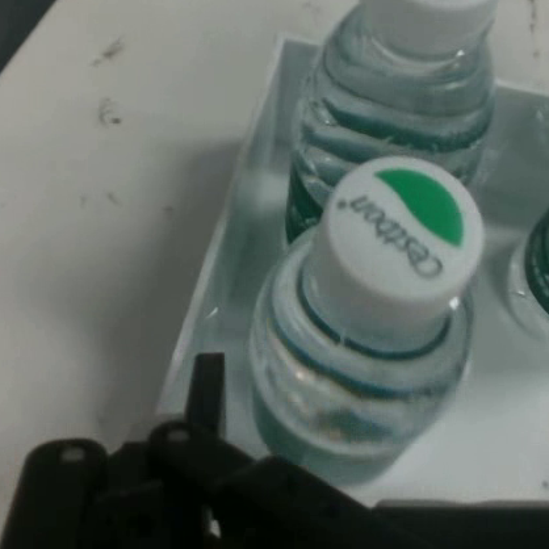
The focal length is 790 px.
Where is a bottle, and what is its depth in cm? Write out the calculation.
Position in the image: (399, 83)
Endpoints: (312, 71), (493, 92)
Size in pixels = √((493 − 312)² + (92 − 71)²) = 182 px
Actual size ≈ 5.1 cm
Distance = focal length × actual size ÷ size in pixels = 790 × 5.1 ÷ 182 = 22.1 cm
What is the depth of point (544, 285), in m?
0.300
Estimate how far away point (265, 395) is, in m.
0.214
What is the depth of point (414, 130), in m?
0.219
